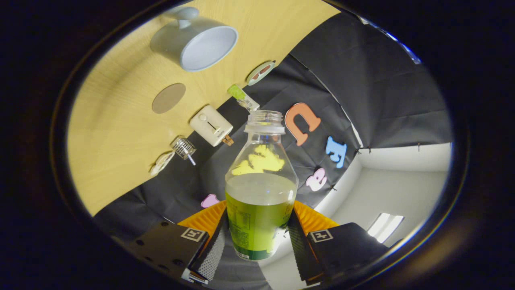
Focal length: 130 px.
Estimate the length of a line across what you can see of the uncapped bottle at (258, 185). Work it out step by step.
Real span ≈ 5.6 cm
Edges: (225, 185), (297, 185)
Span in pixels = 297 − 225 = 72 px
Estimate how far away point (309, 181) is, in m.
1.08
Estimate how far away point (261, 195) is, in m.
0.09
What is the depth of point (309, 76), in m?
0.88
